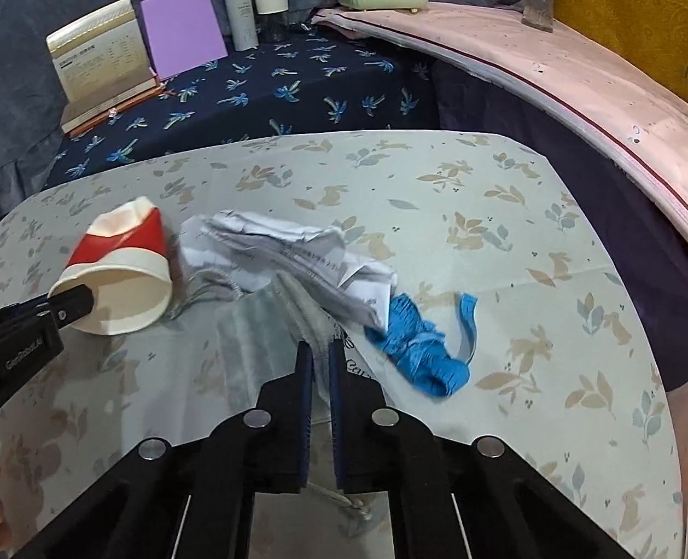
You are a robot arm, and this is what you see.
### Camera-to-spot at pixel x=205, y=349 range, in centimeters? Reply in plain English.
Estimated at 16.7 centimeters.

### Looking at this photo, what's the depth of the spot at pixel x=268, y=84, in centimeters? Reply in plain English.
That's 46.9 centimeters.

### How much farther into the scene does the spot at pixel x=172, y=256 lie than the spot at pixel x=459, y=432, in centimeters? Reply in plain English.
Just about 7.1 centimeters.

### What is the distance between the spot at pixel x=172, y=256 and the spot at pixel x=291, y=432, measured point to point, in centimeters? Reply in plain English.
~17.4 centimeters

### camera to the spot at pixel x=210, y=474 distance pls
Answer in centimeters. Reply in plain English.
Roughly 5.7 centimeters from the viewpoint.

